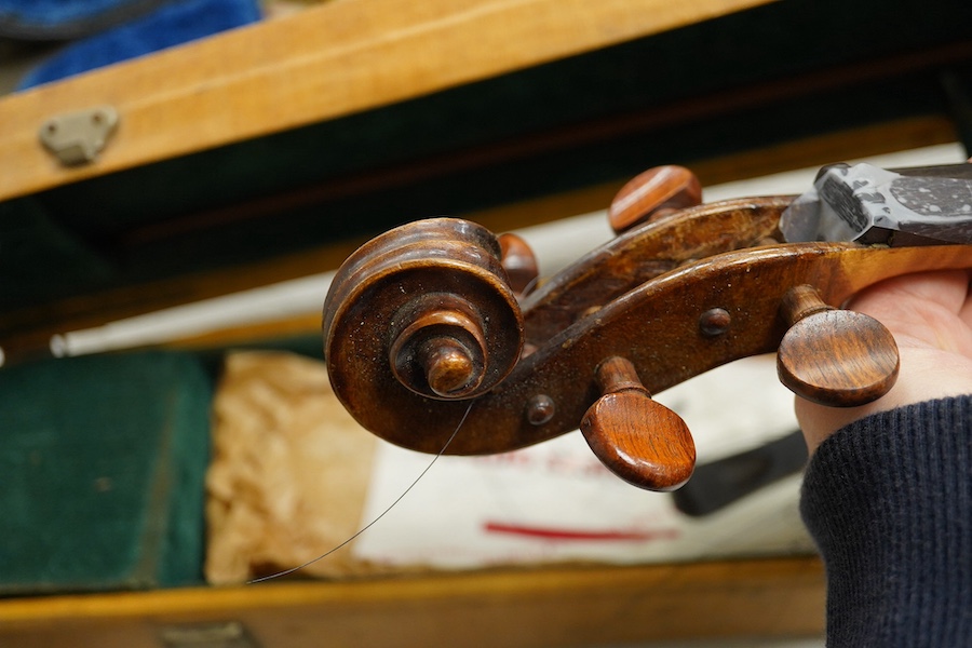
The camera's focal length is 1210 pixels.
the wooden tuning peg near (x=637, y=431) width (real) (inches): 0.7
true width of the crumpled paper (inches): 3.4
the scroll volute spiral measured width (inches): 1.5
